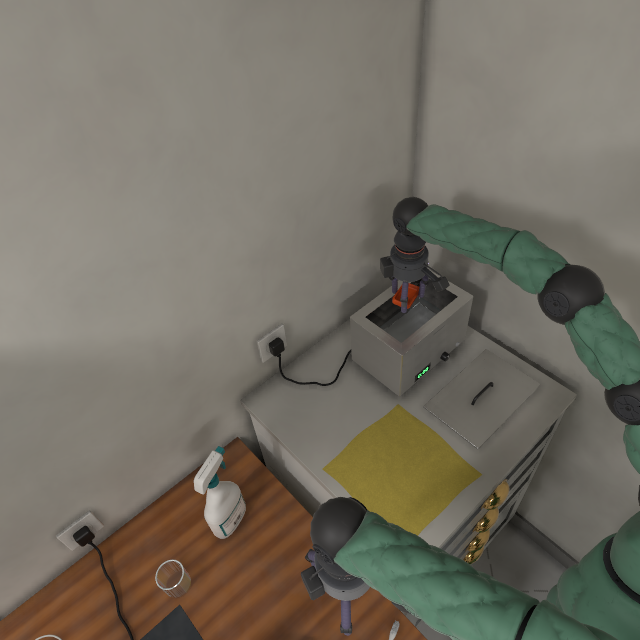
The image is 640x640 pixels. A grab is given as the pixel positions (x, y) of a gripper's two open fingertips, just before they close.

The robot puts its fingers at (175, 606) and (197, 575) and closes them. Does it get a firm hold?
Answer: No

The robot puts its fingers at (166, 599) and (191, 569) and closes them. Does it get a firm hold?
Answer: Yes

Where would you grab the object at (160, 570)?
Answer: [[158, 593], [188, 564]]

